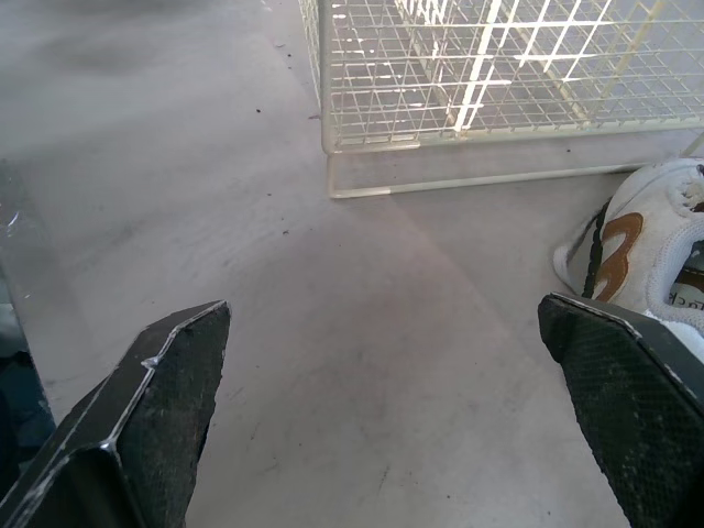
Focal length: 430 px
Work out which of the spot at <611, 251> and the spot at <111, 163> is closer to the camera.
The spot at <611, 251> is in front.
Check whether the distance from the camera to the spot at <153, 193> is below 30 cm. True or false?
True
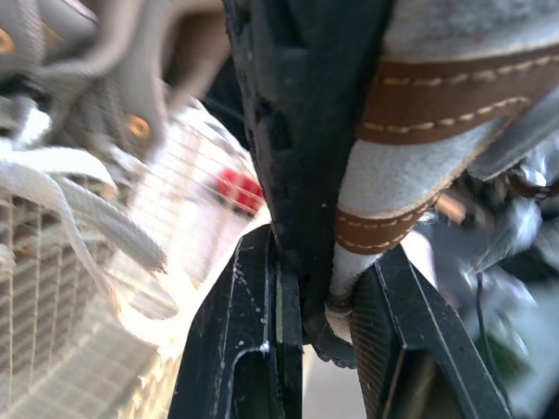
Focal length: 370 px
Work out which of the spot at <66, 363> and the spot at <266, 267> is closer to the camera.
The spot at <266, 267> is in front.
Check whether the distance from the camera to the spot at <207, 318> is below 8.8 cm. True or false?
True
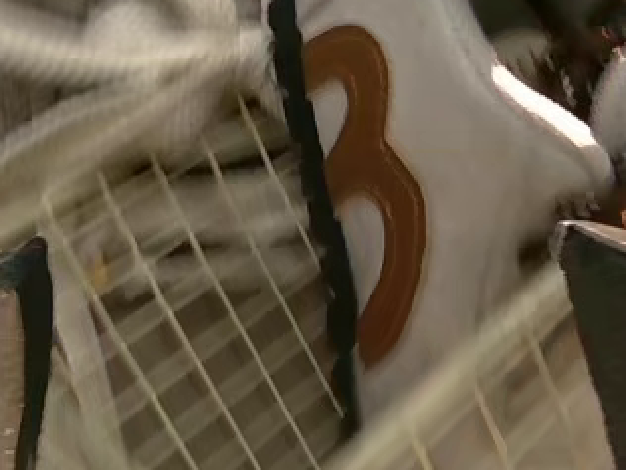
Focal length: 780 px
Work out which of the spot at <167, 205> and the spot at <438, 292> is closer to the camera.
The spot at <438, 292> is in front.
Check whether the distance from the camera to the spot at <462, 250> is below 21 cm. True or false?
True
